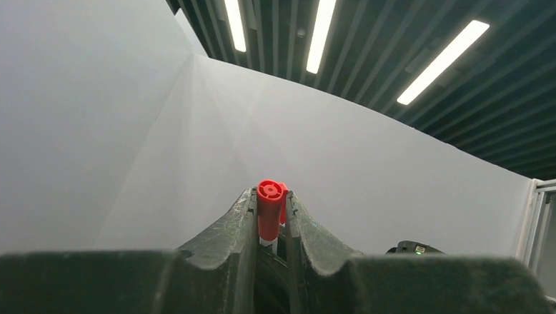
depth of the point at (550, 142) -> 287.4 centimetres
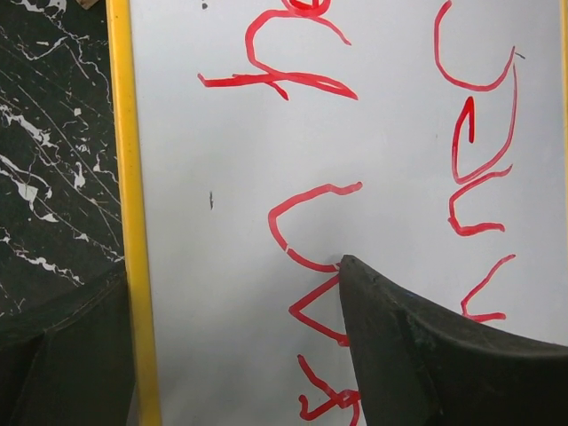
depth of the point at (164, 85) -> 12.1 centimetres
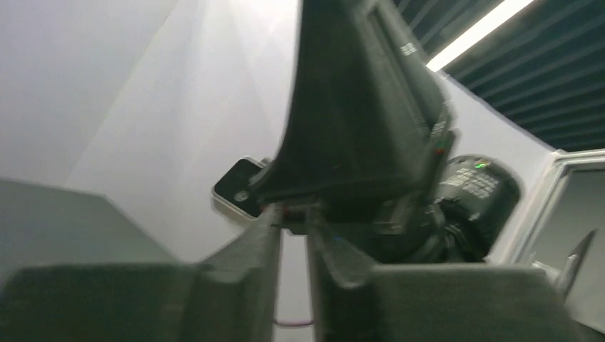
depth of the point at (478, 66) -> 280.7 centimetres
